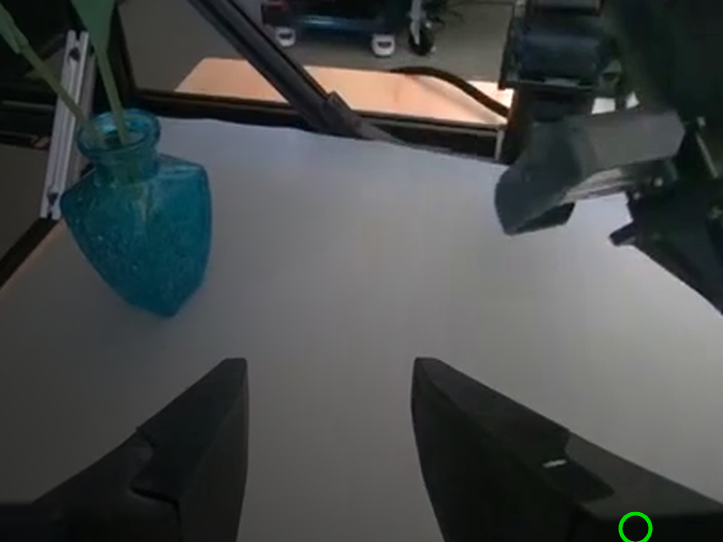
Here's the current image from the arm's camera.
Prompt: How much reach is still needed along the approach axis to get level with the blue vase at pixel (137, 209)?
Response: Still 22.4 centimetres.

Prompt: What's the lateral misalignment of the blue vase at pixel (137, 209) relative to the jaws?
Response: Probably 9.0 centimetres left.

